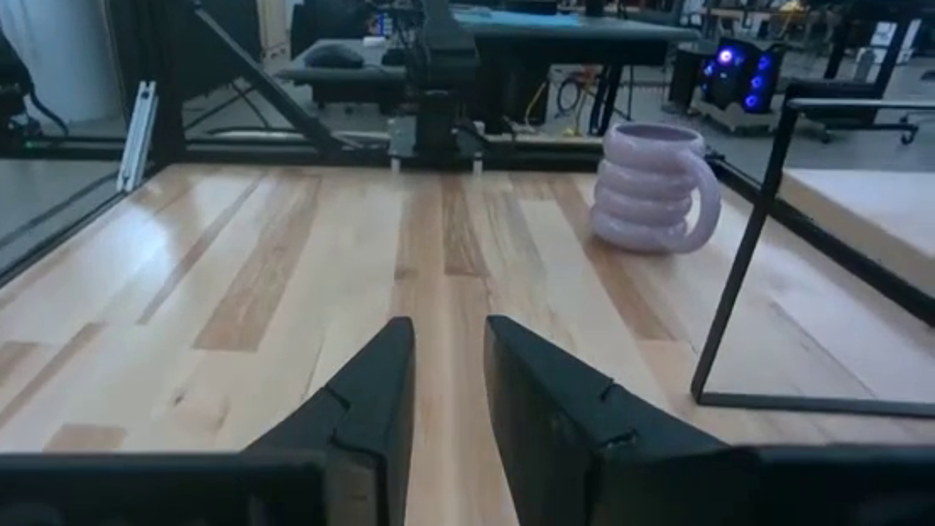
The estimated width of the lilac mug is 10.6 cm.
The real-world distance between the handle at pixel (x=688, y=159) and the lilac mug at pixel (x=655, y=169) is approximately 2.7 cm.
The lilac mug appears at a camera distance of 47.1 cm.
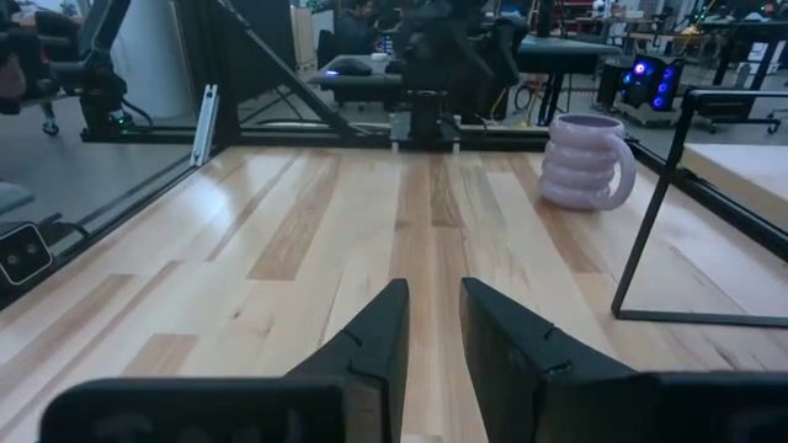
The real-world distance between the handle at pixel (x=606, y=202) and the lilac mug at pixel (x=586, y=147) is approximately 6.8 cm.
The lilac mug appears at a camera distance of 46.2 cm.
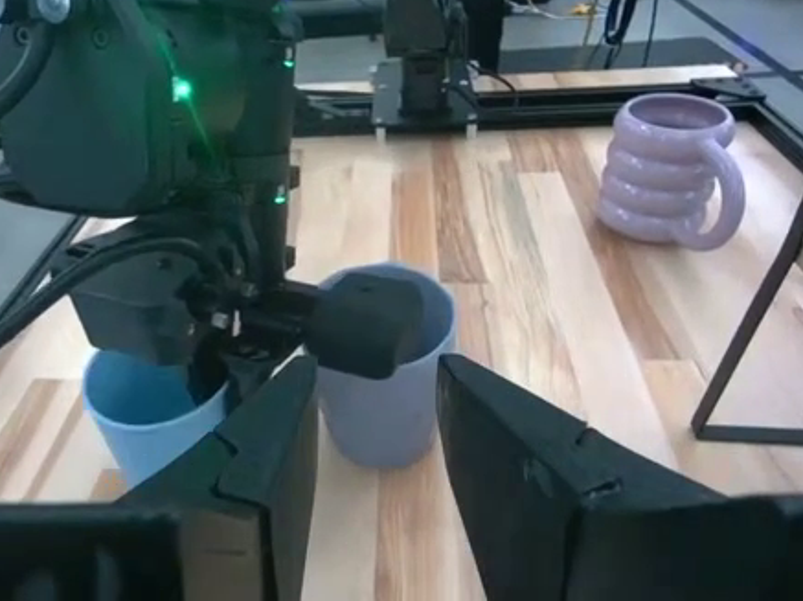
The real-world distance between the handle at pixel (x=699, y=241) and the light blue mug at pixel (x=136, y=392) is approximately 43.3 cm.
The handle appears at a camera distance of 46.7 cm.
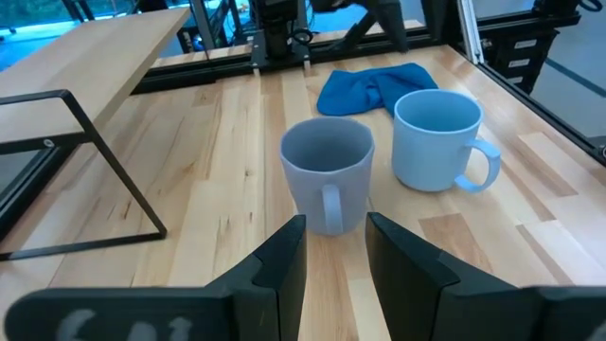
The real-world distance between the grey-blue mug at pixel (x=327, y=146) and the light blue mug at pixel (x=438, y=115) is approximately 13.9 cm.
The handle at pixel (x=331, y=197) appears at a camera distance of 25.2 cm.
